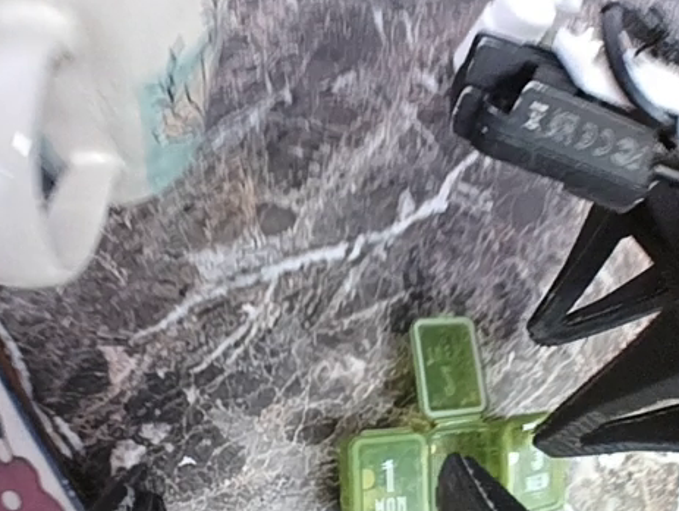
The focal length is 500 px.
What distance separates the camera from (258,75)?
22.3 cm

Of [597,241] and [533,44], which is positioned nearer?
[533,44]

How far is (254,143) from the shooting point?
0.212 metres

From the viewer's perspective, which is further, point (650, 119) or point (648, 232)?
point (648, 232)

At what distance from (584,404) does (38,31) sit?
0.172 m

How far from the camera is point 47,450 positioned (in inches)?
5.52

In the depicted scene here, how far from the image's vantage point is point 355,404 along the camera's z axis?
7.55 inches

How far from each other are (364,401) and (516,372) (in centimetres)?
7.3

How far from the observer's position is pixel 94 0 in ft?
0.251

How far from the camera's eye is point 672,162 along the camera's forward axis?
0.113 meters

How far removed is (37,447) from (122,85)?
0.393 ft

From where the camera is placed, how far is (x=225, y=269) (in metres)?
0.193

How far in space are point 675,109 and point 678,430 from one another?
0.105 metres

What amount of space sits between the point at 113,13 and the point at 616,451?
0.192 metres

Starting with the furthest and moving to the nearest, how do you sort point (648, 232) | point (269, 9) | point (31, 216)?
1. point (269, 9)
2. point (648, 232)
3. point (31, 216)

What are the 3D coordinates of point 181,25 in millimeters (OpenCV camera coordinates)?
(-35, -52, 102)

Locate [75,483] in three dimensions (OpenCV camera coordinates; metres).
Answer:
(-0.086, 0.079, 0.142)

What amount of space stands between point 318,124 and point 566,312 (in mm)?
134

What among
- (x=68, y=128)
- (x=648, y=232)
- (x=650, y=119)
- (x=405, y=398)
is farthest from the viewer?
(x=405, y=398)

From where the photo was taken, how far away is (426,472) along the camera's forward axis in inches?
6.54

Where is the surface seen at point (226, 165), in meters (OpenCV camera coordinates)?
(-0.047, -0.038, 0.206)

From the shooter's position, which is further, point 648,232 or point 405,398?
point 405,398

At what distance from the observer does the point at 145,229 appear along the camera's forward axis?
188 millimetres
